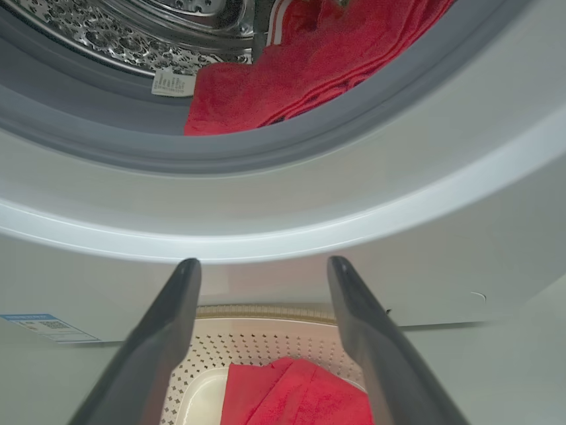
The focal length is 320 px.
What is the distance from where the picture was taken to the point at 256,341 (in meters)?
0.32

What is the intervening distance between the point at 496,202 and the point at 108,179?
236 millimetres

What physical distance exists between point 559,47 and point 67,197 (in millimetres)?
278

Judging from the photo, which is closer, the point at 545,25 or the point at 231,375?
the point at 545,25

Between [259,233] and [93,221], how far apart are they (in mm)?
122

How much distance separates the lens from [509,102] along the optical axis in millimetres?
161

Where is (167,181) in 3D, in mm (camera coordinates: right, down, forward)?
(-73, -19, 201)

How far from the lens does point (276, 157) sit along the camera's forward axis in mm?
195

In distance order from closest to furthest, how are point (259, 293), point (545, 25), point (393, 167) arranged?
point (545, 25) < point (393, 167) < point (259, 293)

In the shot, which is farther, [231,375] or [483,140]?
[231,375]

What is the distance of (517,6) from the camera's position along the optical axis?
0.13 m

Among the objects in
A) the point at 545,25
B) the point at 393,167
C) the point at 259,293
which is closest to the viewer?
the point at 545,25

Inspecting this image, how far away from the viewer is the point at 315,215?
22.3 cm

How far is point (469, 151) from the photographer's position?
7.03 inches

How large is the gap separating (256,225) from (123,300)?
14.8 centimetres

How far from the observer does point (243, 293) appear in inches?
10.62

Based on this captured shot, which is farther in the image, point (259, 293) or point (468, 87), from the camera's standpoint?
point (259, 293)

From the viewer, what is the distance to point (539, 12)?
5.18 inches

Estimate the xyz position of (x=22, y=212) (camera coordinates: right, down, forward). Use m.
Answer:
(-0.188, 0.000, 0.217)

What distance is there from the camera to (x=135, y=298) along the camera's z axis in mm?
267

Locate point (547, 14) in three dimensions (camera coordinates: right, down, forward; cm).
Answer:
(10.4, -7.8, 13.2)

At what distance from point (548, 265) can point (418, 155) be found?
0.583 feet

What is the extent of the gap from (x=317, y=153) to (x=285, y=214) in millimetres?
52
